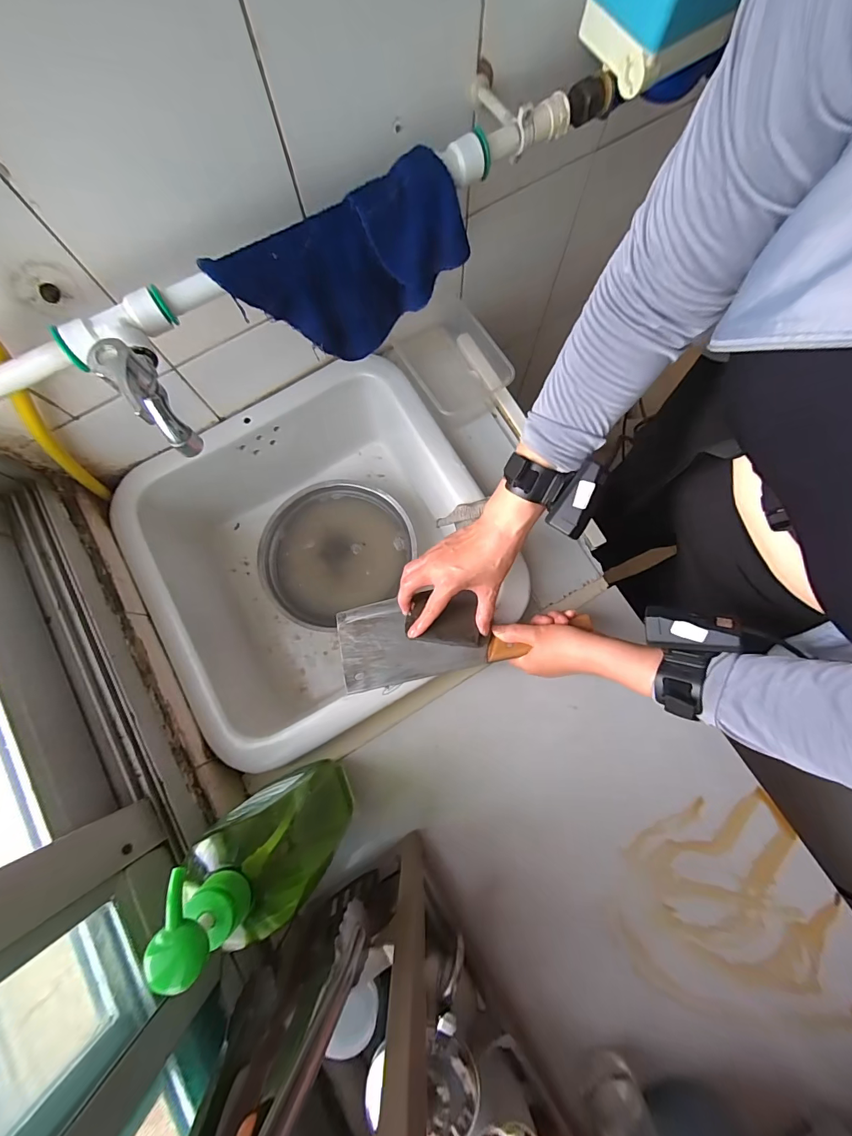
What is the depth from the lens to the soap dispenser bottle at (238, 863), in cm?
35.6
